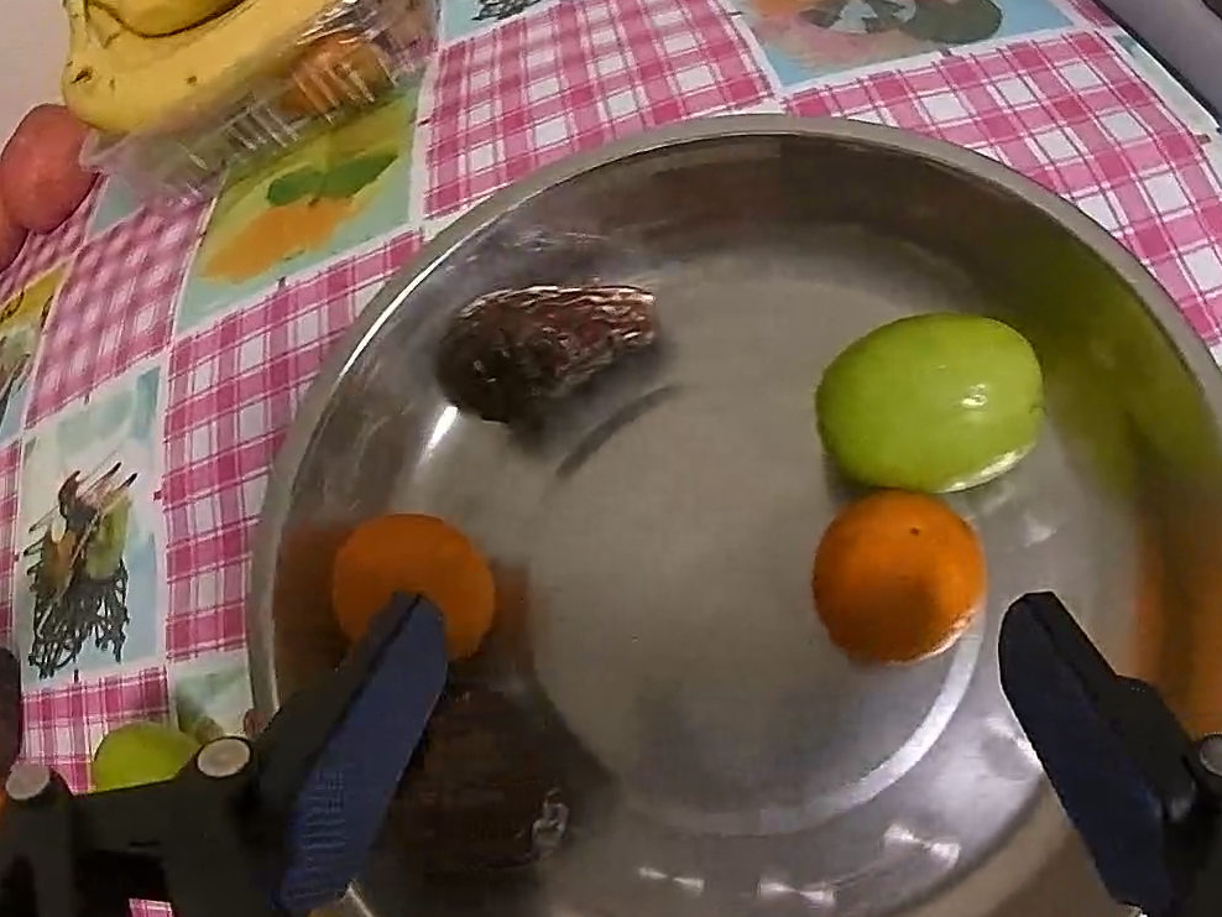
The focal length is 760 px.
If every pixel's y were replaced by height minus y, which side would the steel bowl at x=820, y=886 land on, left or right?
right
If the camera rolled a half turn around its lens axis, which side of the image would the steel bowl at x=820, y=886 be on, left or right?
left
